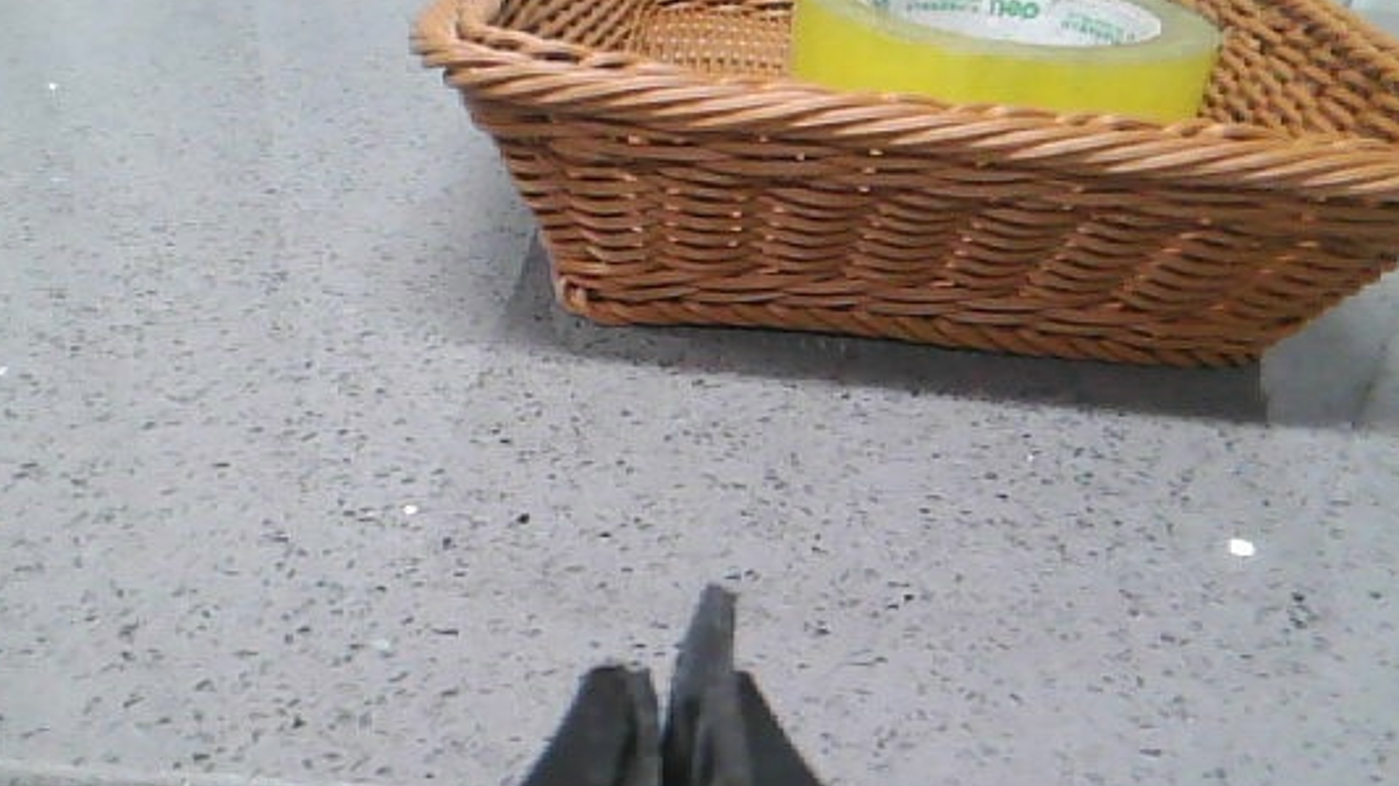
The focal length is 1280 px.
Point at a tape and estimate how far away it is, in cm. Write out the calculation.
Position in the image: (892, 48)
Edges: (794, 15), (1216, 54)
Size in the image = √((1216 − 794)² + (54 − 15)²) = 424 px
Real size ≈ 10.6 cm
Distance from the camera = focal length × real size ÷ size in the image = 1280 × 10.6 ÷ 424 = 32.0 cm
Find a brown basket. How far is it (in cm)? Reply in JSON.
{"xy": [706, 187], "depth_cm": 26.9}
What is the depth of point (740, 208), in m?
0.275
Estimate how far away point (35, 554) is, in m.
0.221
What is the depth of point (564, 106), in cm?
25.0
